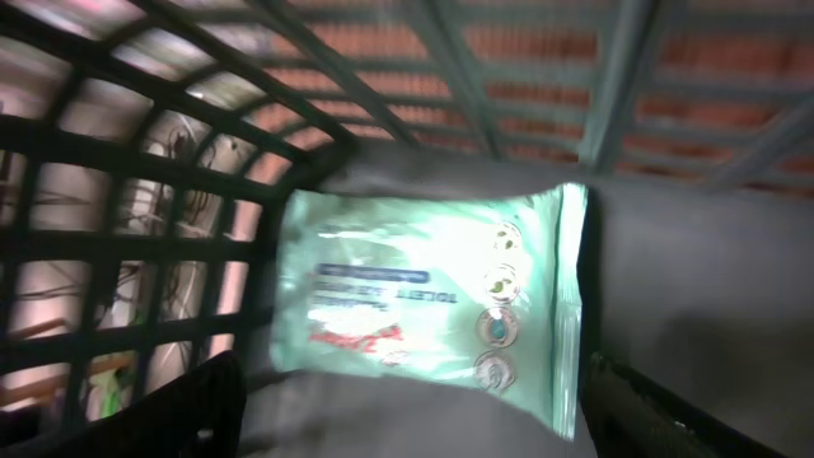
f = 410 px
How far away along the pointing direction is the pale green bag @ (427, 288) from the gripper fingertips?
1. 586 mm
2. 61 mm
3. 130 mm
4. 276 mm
2

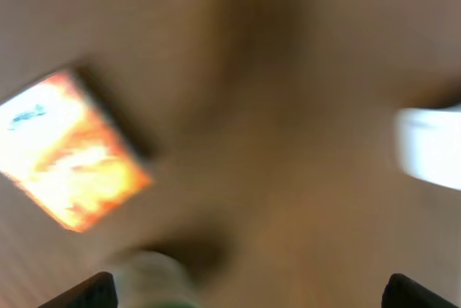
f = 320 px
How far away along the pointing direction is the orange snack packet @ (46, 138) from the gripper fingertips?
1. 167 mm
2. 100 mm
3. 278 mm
2

